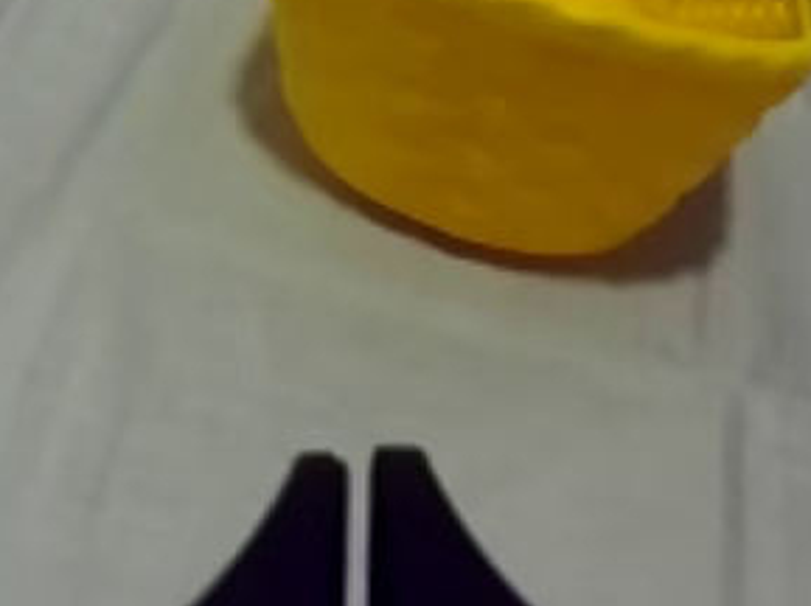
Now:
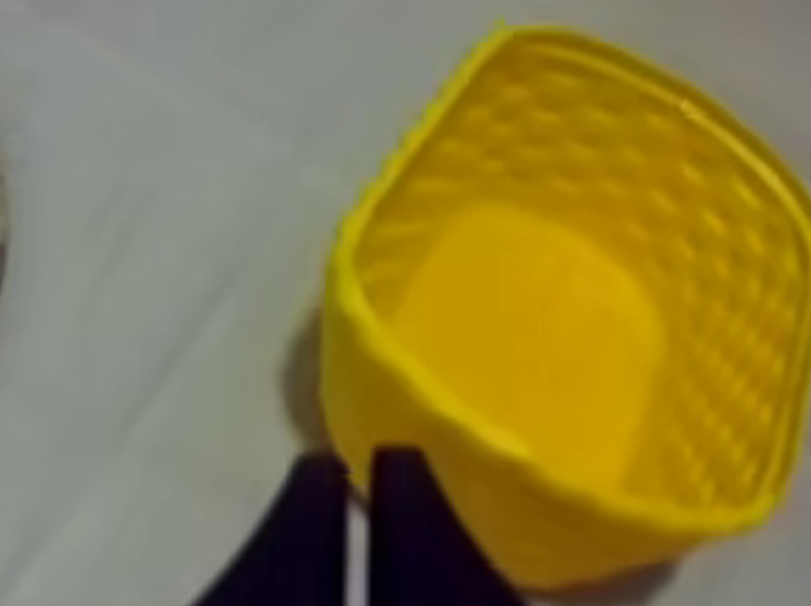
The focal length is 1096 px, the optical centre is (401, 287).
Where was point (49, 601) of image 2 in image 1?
[1, 358]
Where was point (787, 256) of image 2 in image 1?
out of view
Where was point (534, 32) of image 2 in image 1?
out of view
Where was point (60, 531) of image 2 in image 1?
[4, 282]
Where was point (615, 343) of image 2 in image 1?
hidden
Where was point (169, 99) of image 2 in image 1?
out of view
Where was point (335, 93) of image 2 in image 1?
out of view
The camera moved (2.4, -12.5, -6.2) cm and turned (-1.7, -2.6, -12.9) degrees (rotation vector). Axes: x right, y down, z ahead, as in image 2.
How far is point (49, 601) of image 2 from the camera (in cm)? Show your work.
Match in image 1: (1, 358)
Lens distortion: too large to triangulate
Depth by eye ≈ 36.3 cm
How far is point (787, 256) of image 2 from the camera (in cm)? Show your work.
Match in image 1: out of view, so can't triangulate
Depth by eye ≈ 46.8 cm
